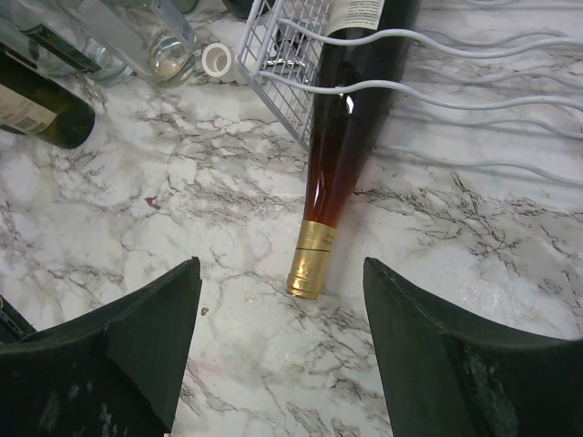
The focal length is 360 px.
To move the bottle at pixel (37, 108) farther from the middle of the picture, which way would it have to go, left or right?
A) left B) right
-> A
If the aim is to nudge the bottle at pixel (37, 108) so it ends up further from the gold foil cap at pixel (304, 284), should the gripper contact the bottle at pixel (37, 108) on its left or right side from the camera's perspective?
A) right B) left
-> A
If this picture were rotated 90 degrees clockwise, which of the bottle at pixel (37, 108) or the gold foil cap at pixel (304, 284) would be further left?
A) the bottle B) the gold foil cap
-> B
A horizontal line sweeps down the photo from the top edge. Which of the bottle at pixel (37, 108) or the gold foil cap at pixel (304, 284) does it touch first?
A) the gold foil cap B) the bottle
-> B
